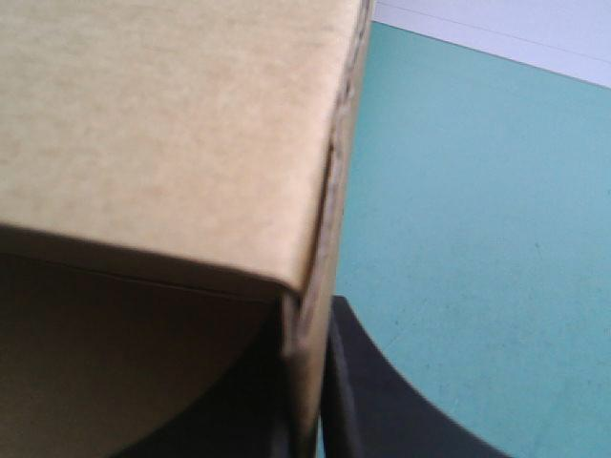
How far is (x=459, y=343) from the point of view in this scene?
0.27 metres

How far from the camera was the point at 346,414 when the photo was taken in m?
0.07

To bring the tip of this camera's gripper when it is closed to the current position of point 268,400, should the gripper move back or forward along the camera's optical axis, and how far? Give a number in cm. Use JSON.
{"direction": "back", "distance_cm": 4.9}

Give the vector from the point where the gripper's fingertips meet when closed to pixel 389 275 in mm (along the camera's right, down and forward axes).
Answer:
(51, 10, 170)

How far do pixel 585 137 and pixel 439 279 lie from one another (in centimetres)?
20.8

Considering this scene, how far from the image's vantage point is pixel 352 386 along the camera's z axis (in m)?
0.08

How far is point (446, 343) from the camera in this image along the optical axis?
268 millimetres

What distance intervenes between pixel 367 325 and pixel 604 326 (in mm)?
145

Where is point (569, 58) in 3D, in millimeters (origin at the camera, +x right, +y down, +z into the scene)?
(265, -148, 475)

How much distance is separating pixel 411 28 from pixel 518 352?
0.34 metres

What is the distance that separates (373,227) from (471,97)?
0.18 m

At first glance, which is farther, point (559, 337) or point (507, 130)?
point (507, 130)

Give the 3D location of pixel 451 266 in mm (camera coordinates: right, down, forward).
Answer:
(93, 38, 301)

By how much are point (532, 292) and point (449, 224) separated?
0.07 meters

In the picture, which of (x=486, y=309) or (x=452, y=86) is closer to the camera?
(x=486, y=309)

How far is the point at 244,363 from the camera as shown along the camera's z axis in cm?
8.7

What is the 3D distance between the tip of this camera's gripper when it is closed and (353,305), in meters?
0.16

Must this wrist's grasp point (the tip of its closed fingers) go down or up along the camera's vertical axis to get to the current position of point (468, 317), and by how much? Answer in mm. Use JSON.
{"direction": "down", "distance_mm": 33}

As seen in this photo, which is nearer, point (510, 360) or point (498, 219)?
point (510, 360)

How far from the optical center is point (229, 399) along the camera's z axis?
0.07m

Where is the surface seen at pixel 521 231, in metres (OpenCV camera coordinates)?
(0.149, 0.017, 0.325)

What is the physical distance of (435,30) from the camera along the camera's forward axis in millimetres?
488

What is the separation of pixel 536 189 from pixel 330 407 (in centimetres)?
32.5

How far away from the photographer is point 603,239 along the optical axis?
12.88 inches

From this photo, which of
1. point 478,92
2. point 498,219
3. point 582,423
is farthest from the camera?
point 478,92

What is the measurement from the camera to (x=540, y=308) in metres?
0.29

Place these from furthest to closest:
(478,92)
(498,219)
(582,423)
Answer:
(478,92) > (498,219) > (582,423)
